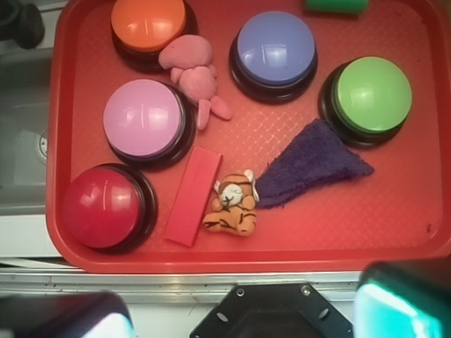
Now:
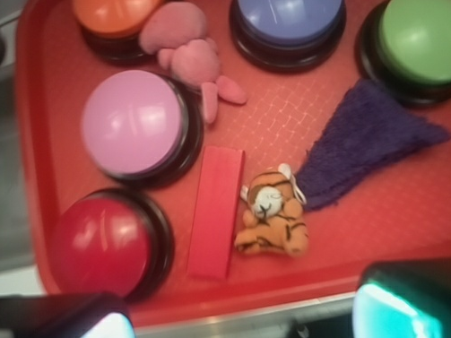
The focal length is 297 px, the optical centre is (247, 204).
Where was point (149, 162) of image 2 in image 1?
[149, 150]
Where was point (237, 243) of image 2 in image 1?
[204, 221]
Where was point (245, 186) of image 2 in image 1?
[218, 181]
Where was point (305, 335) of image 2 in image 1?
[241, 295]
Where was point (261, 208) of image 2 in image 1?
[225, 198]
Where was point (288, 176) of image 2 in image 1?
[250, 179]
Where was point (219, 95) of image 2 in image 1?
[211, 110]
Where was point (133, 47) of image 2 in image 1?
[152, 60]
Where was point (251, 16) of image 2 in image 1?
[246, 55]
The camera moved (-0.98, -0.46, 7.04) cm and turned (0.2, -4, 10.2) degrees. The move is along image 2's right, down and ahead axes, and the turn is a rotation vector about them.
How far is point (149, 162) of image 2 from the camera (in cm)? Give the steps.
Match in image 1: (149, 150)
Lens distortion: small
Corrected for the turn = (149, 150) rotated by (-0.2, 4, -10.2) degrees = (164, 168)
Parallax in x = 164 - 149 = 15 px
Pixels from centre = 164 - 247 = -83 px
Depth = (focal length · move right - pixels from centre · move ahead) / parallax = (297 · (-0.98) - (-83) · 7.04) / 15 = (-291.06 - (-584.32)) / 15 = 293.26 / 15 = 19.6 cm
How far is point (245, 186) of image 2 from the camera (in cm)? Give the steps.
Match in image 1: (218, 181)
Lens distortion: small
Corrected for the turn = (218, 181) rotated by (-0.2, 4, -10.2) degrees = (235, 186)
Parallax in x = 235 - 245 = -10 px
Pixels from centre = 235 - 247 = -12 px
Depth = (focal length · move right - pixels from centre · move ahead) / parallax = (297 · (-0.98) - (-12) · 7.04) / (-10) = (-291.06 - (-84.48)) / (-10) = -206.58 / (-10) = 20.7 cm
